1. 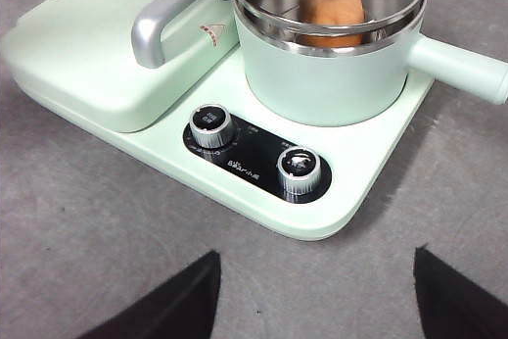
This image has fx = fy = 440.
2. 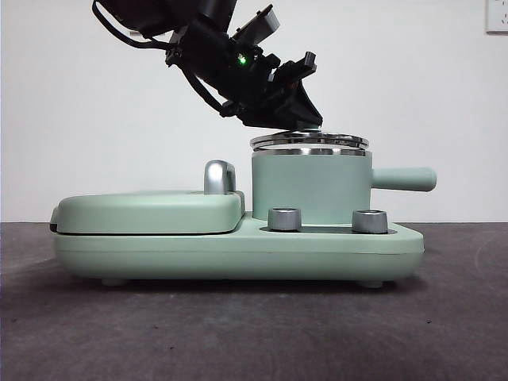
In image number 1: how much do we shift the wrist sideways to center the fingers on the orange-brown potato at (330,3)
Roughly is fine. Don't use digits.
one centimetre right

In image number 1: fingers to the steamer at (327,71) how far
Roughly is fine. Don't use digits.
twenty-three centimetres

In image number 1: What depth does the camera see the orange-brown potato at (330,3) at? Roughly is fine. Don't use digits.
thirty-five centimetres

